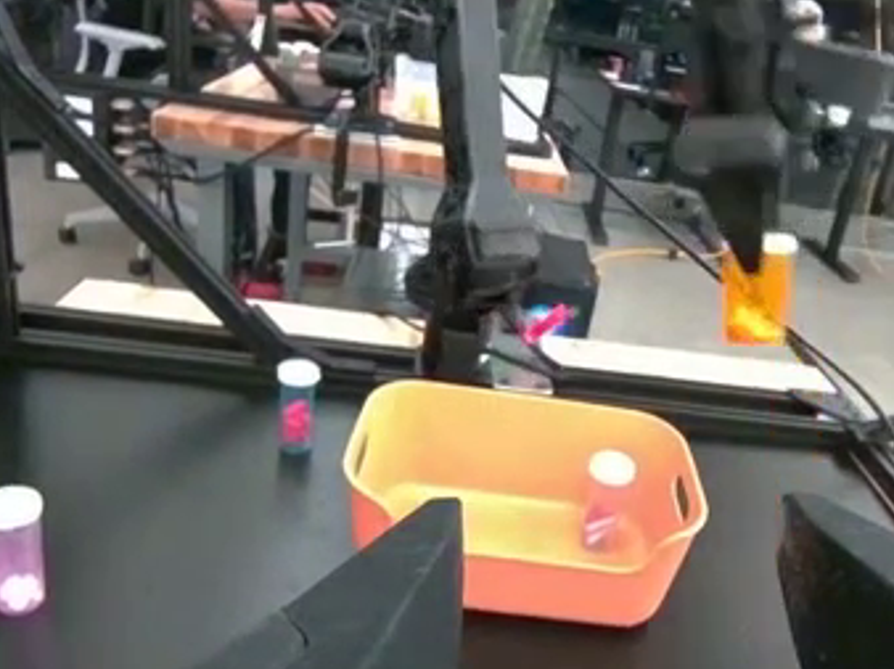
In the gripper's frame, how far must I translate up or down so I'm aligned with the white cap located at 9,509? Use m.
0.139 down
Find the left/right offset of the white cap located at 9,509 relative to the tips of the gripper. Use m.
0.273 left
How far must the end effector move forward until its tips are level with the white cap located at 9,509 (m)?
0.265
